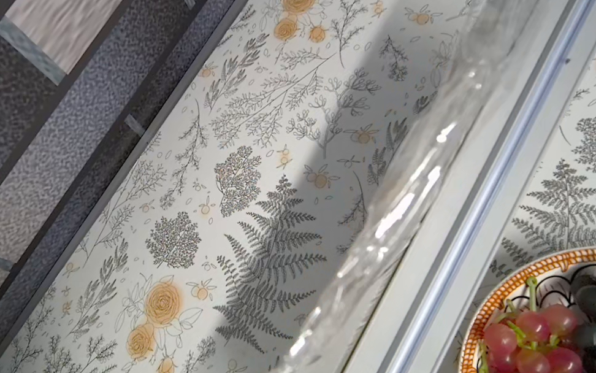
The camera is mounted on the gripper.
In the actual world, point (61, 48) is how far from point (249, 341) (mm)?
It's about 312 millimetres.
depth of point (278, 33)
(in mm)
Maybe 489 millimetres.
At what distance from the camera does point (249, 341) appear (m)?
I'd estimate 0.373 metres.
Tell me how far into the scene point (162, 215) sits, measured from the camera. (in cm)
It's about 42.9 centimetres away.
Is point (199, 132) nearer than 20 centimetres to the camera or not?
No.
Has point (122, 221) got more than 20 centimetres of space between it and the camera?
Yes.
